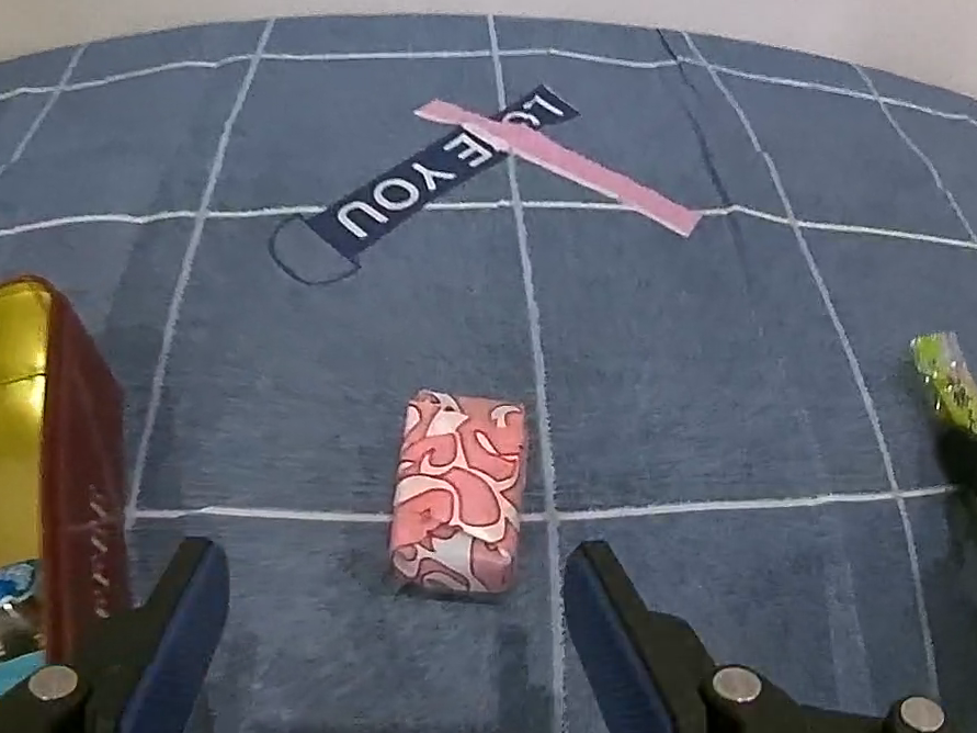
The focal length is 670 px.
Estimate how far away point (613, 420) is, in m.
0.199
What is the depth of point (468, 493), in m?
0.163
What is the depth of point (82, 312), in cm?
23.4
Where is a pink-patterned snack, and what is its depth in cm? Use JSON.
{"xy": [463, 450], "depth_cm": 17.0}
